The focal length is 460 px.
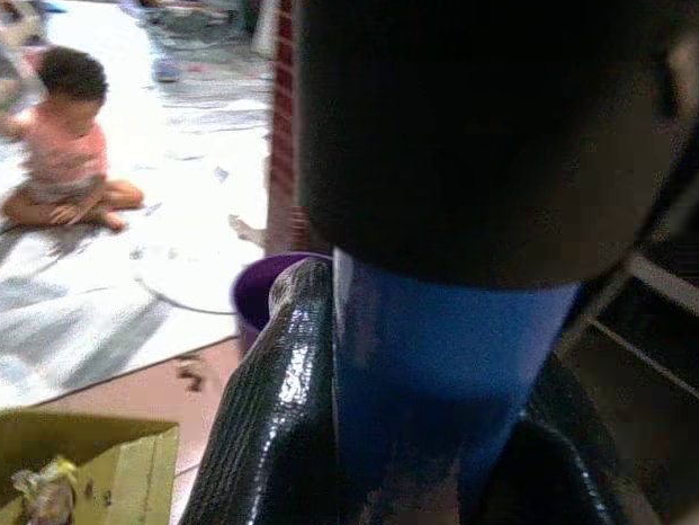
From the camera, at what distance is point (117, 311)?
3.748 feet

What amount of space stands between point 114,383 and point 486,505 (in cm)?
108.3

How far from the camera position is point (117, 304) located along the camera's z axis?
1160 mm

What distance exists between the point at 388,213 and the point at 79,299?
4.298 ft

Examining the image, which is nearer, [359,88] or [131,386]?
[359,88]

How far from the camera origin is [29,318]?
1.085m

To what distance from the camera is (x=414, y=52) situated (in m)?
0.043

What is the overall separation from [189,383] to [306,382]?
104.0 cm

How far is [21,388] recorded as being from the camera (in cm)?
94.3

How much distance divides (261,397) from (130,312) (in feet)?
4.009

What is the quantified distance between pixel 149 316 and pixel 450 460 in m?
1.210

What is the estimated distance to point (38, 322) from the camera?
3.542 feet

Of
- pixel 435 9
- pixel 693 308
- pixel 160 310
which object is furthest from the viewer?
pixel 160 310

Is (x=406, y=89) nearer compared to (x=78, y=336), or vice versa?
(x=406, y=89)

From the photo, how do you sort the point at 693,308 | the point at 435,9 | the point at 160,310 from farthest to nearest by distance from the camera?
the point at 160,310 → the point at 693,308 → the point at 435,9

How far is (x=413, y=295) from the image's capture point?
0.050 m

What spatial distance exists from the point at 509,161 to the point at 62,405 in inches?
43.53

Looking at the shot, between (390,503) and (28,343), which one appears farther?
(28,343)

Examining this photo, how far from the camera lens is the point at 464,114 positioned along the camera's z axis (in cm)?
4.3

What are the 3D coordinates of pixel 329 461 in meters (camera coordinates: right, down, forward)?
(-0.002, 0.024, 0.056)

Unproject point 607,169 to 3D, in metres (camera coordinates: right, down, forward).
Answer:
(0.025, -0.009, 0.045)

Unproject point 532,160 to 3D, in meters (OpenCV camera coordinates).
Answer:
(0.018, -0.010, 0.043)

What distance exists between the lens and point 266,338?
0.065m
